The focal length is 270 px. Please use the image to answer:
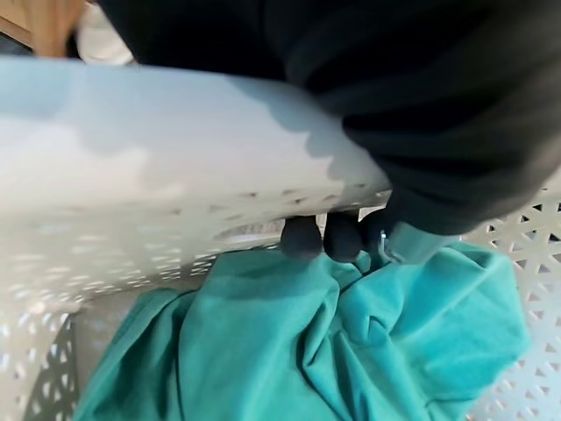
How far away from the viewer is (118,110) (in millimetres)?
45

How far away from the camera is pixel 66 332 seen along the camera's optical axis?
7.07 inches

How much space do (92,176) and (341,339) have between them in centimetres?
13.6

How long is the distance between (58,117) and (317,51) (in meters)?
0.04

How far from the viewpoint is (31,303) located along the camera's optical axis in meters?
0.14

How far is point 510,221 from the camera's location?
0.20 metres

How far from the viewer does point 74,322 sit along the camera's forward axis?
0.617 feet

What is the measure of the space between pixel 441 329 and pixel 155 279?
0.568 ft

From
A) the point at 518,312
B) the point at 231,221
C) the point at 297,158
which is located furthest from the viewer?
the point at 518,312

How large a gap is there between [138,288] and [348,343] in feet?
0.45

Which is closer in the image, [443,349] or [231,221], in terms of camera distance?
[231,221]

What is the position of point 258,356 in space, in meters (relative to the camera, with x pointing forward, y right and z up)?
(0.127, -0.013, -0.061)

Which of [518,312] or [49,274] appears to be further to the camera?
[518,312]

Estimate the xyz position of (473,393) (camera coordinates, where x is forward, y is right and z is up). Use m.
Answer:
(0.160, 0.110, -0.098)

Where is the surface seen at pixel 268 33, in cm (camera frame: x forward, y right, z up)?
(5.2, -0.3, 3.6)

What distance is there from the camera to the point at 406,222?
0.09 metres

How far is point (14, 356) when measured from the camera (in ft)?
0.46

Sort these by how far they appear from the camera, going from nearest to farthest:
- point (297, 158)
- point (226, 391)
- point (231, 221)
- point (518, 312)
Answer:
point (297, 158), point (231, 221), point (226, 391), point (518, 312)

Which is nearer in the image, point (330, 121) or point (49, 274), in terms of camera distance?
point (330, 121)

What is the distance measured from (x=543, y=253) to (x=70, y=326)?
322mm

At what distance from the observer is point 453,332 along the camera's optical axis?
161mm

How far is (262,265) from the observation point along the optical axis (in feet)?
0.50

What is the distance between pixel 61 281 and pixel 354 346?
0.14 m
